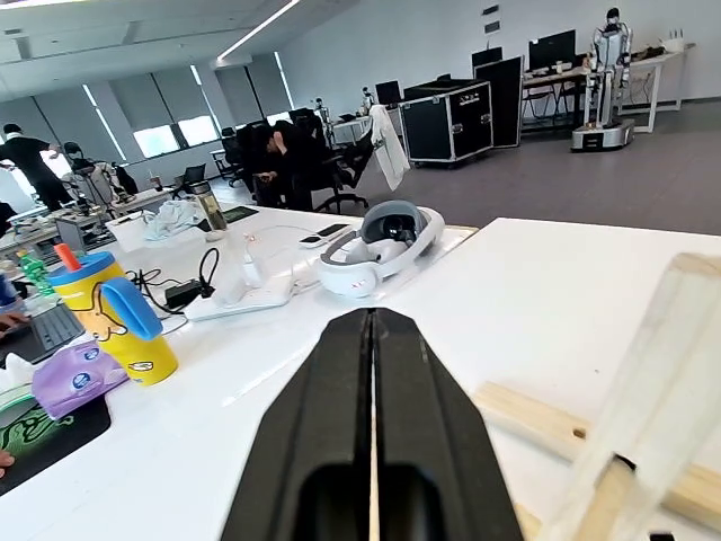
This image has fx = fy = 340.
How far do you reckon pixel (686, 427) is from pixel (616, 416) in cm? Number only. 2.2
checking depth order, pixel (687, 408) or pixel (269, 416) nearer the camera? pixel (269, 416)
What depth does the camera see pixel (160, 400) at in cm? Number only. 43.4
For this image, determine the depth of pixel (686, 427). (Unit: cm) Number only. 12.1
